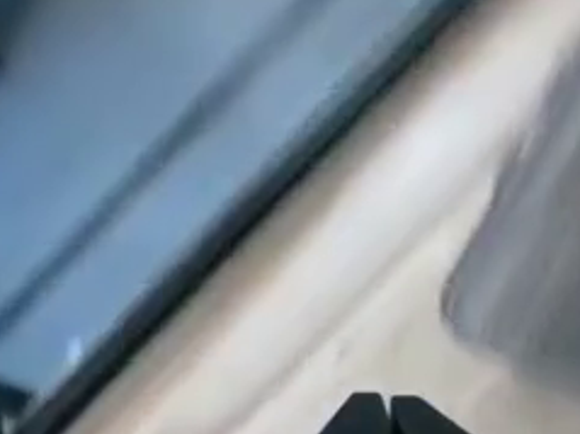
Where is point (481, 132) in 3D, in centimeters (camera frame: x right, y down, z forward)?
(11.0, -4.8, 45.4)

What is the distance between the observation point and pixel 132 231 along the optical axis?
85.51 inches

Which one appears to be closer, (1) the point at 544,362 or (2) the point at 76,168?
(1) the point at 544,362

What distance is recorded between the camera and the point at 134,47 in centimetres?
263.5

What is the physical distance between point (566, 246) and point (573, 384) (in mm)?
73

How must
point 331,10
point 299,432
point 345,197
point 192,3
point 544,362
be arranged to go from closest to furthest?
1. point 544,362
2. point 299,432
3. point 345,197
4. point 331,10
5. point 192,3

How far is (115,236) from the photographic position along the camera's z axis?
2.20 meters

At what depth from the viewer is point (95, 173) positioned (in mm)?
2366

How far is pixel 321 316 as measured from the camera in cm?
44.4

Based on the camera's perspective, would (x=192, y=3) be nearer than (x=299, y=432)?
No

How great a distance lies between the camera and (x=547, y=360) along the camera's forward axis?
0.35m

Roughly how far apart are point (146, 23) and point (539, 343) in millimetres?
2480

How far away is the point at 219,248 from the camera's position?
50.4 centimetres

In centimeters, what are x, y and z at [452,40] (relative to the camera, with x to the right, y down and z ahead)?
(10.3, -11.0, 50.5)

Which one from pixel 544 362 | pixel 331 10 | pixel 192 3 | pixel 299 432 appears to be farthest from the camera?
pixel 192 3

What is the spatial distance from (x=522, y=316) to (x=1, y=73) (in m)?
2.96

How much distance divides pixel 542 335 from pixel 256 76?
6.468ft

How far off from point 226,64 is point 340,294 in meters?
1.95

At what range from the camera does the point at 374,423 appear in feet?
0.30

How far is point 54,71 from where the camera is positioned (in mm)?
2814

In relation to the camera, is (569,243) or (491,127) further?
(491,127)

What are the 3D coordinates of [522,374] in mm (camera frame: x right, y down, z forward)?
(110, 75, 362)
